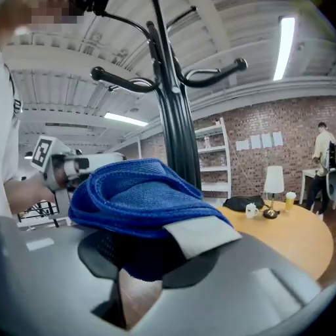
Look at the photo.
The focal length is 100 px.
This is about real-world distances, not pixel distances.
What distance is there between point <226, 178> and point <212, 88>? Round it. 2.1 m
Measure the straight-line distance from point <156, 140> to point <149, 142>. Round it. 0.3 m
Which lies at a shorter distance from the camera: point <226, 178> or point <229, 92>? Point <229, 92>
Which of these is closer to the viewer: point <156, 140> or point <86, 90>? Point <86, 90>
